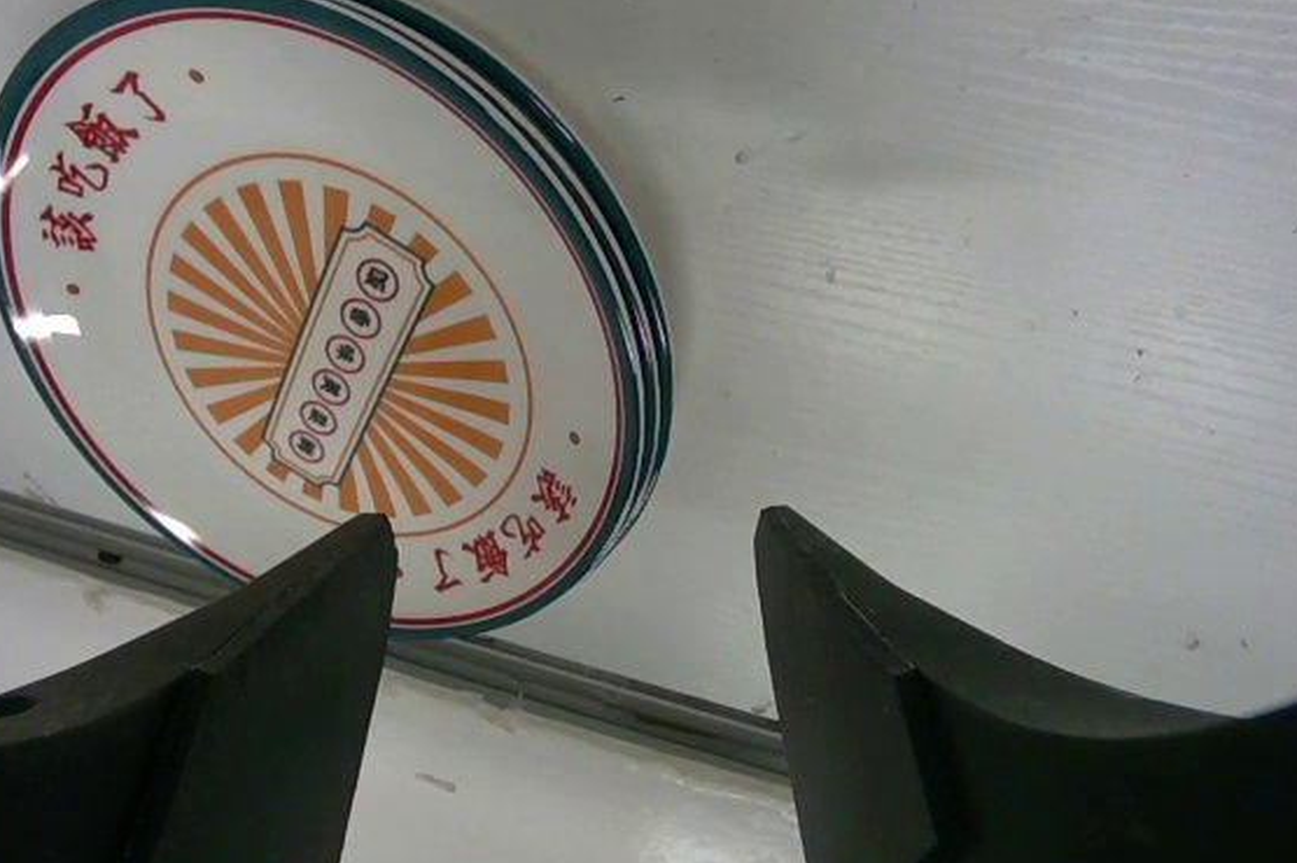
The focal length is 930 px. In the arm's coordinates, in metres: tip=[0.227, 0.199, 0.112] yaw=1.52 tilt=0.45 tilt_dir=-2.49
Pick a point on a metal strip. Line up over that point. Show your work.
Metal strip: pixel (626, 693)
Where the gripper would land: (692, 311)
Offset right in the image ≈ -0.020 m
Offset up in the image ≈ -0.143 m
Image right, in the arm's axes = (cos(yaw), sin(yaw)) = (cos(1.52), sin(1.52)) = (0.051, 0.999)
Image up, in the arm's axes = (-sin(yaw), cos(yaw)) = (-0.999, 0.051)
Move = offset right · image right + offset up · image up = -0.020 · (0.051, 0.999) + (-0.143) · (-0.999, 0.051) = (0.142, -0.027) m
New position = tip + move = (0.227, 0.199) + (0.142, -0.027) = (0.369, 0.172) m
Distance to move = √(0.142² + (-0.027)²) = 0.145 m
Lined up to begin with (within 0.02 m)? 0.145 ≥ 0.02, so no
